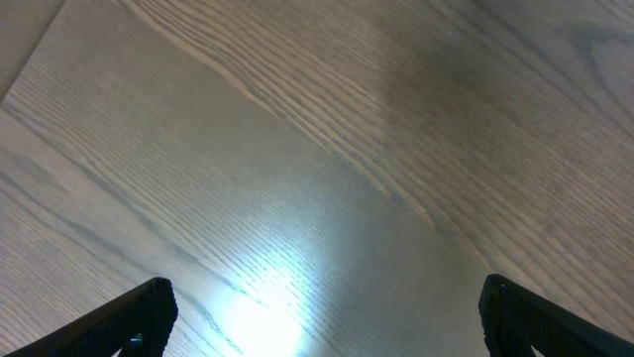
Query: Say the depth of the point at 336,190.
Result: 36.3cm
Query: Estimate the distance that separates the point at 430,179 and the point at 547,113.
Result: 14.2cm
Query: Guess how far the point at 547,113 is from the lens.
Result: 34.2cm
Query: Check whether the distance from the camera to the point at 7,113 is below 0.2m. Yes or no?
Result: no
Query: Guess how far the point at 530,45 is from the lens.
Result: 34.3cm
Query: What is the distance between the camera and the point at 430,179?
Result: 35.3cm
